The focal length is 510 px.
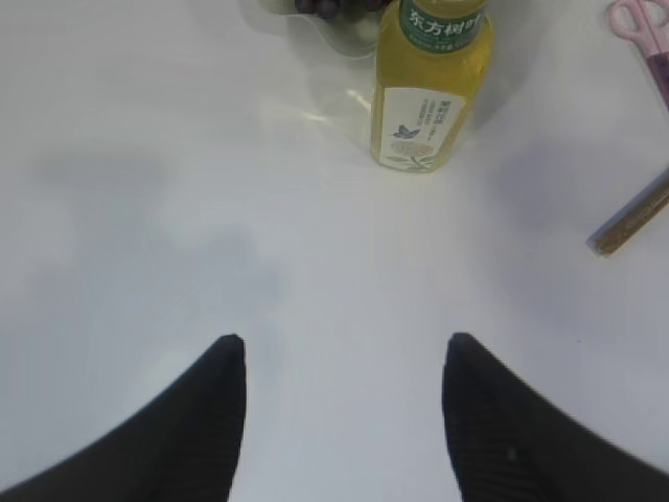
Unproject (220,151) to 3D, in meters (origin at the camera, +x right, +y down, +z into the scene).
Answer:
(-0.088, -0.064, 0.396)

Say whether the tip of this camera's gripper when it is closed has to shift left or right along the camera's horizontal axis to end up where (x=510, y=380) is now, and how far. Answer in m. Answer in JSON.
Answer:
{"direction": "right", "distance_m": 0.030}

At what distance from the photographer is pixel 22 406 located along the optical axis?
14.13 inches

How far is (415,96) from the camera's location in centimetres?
27.1

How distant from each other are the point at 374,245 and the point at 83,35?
29.3 centimetres

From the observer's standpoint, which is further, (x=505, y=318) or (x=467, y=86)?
(x=505, y=318)

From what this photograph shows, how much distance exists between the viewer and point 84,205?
390mm

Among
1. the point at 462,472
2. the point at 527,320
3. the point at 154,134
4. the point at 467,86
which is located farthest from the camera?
the point at 154,134

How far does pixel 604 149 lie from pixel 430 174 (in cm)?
13.0

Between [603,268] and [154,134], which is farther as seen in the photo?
[154,134]

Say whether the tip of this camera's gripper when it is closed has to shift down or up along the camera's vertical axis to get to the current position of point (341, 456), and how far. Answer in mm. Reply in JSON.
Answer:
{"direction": "down", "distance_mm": 117}

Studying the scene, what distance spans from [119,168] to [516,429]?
378mm

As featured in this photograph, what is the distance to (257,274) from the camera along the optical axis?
1.228 ft

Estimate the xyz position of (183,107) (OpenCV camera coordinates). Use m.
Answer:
(-0.118, -0.100, 0.405)

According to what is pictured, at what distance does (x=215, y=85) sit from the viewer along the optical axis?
40.8 cm

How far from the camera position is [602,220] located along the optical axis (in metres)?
0.374

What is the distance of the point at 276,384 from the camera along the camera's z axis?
14.08 inches

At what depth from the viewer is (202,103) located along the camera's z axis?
1.329 ft

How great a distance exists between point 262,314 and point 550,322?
202mm

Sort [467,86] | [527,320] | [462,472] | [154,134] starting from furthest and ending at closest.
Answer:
1. [154,134]
2. [527,320]
3. [467,86]
4. [462,472]

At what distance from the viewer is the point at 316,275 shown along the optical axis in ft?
1.223

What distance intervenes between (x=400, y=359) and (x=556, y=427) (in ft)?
0.933

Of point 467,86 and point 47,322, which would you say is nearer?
point 467,86

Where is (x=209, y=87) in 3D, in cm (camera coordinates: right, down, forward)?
(-9.9, -11.7, 40.8)

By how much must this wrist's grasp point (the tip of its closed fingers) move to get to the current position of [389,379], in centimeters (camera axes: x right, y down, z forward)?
(3.6, 6.8, 23.5)

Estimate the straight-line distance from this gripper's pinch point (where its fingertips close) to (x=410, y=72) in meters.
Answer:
0.182

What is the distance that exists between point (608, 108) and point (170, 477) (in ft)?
1.367
